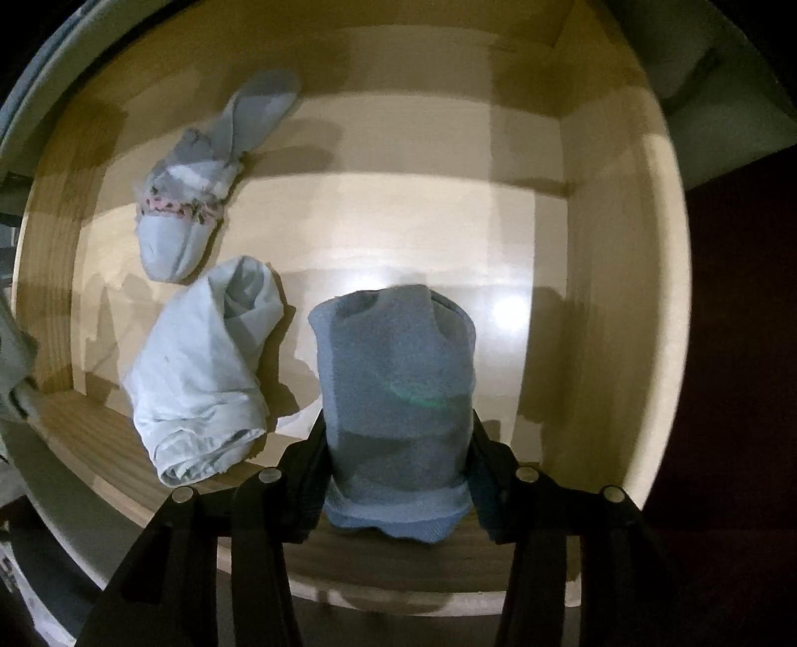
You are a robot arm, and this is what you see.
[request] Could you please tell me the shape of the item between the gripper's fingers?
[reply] Roughly rectangular, with rounded corners
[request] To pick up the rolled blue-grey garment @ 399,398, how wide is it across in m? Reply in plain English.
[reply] Width-wise, the rolled blue-grey garment @ 399,398 comes in at 0.044 meters.
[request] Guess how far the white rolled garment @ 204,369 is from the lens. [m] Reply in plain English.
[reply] The depth of the white rolled garment @ 204,369 is 0.108 meters.
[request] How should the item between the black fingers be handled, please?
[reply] Keep a gentle but steady grip on its sides so that the soft bundle doesn't come undone.
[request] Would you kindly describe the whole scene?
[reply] A wooden container with a pale base holds three soft fabric bundles. A blue-grey one sits between two black gripper fingers, a pale folded one lies to its left, and a smaller one with a pink patterned band lies towards the upper left. Light reflects off the base, and the area on the right outside the container is dark.
